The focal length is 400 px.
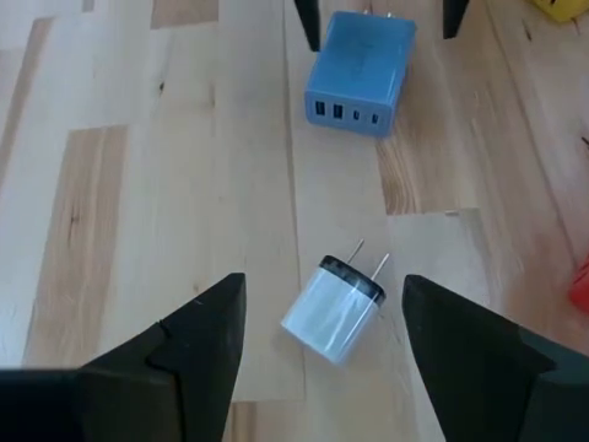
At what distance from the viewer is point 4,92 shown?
251 mm

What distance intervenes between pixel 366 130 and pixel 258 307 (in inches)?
4.14

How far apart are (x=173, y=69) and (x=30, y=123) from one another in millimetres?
93

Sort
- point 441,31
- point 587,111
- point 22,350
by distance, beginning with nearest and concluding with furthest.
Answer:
point 22,350 → point 587,111 → point 441,31

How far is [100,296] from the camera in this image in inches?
7.51

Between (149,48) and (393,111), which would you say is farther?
(149,48)

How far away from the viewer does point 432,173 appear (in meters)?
0.20

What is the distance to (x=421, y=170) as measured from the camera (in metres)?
0.20

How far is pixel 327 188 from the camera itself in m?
0.20

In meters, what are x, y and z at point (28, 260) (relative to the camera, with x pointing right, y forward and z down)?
(-0.138, 0.202, 0.021)

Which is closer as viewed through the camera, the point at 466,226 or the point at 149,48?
the point at 466,226

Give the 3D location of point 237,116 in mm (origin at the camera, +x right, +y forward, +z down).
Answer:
(-32, 225, -59)

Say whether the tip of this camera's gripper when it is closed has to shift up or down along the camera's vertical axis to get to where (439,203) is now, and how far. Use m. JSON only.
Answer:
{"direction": "up", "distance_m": 0.028}

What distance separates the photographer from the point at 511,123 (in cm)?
20.6

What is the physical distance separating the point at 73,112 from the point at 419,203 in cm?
20.8

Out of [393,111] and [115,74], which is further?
[115,74]

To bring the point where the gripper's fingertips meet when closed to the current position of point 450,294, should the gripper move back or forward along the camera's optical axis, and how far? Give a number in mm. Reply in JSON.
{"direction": "back", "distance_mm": 17}

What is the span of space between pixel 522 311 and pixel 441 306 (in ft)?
0.36

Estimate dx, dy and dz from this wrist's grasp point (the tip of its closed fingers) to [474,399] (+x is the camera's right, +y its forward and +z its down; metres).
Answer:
(0.024, -0.036, 0.014)

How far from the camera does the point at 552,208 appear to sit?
0.19 metres

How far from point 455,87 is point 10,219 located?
25.3 centimetres

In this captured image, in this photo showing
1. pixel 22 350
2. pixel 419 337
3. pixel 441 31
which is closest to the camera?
pixel 419 337

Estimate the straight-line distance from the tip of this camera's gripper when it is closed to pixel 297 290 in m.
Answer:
0.07

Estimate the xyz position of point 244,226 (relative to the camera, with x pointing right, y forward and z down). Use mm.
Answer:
(-25, 198, 3)

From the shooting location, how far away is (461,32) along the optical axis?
0.761ft

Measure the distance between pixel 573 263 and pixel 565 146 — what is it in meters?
0.06

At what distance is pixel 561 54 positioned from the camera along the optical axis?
21.9cm
